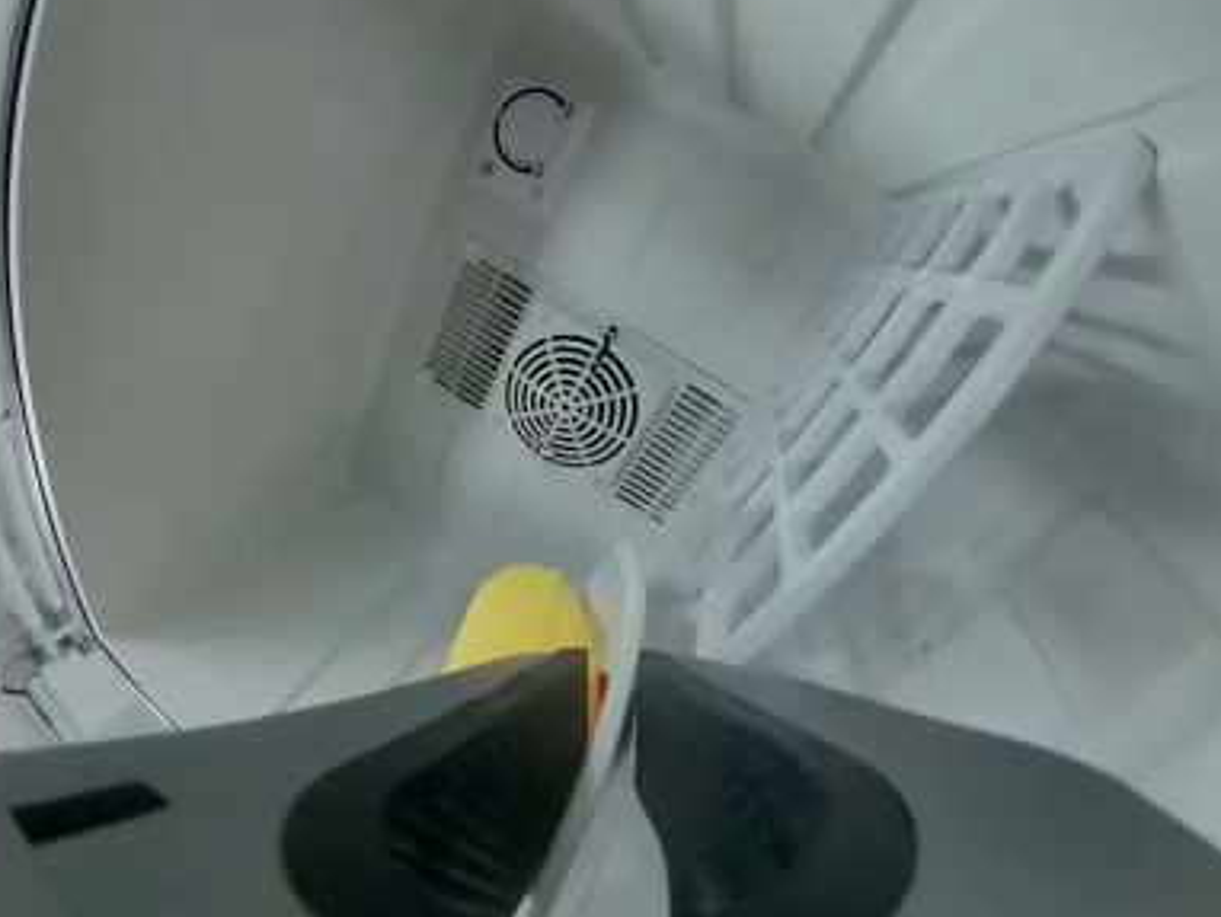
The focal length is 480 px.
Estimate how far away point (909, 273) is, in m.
0.13
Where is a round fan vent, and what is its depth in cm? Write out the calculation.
Location: (573, 407)
Edge pixels: (506, 399), (637, 399)
Span in pixels = 637 - 506 = 131 px
True span: about 8.0 cm
Depth = focal length * true span / span in pixels = 480 * 8.0 / 131 = 29.3 cm
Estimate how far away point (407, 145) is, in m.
0.22
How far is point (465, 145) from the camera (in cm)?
24.5
